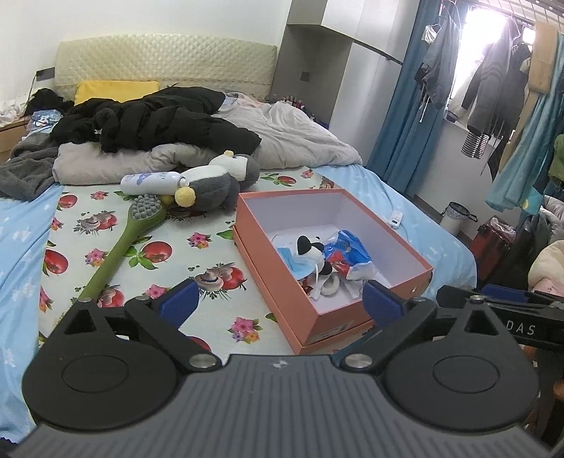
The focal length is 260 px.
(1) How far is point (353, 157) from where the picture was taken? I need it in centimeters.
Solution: 127.2 cm
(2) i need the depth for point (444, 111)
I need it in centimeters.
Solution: 191.6 cm
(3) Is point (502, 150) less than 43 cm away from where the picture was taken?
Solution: No
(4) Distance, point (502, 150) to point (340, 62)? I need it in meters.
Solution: 1.469 m
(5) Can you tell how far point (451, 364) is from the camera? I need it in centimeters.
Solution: 5.0 cm
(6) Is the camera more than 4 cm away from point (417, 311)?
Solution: Yes
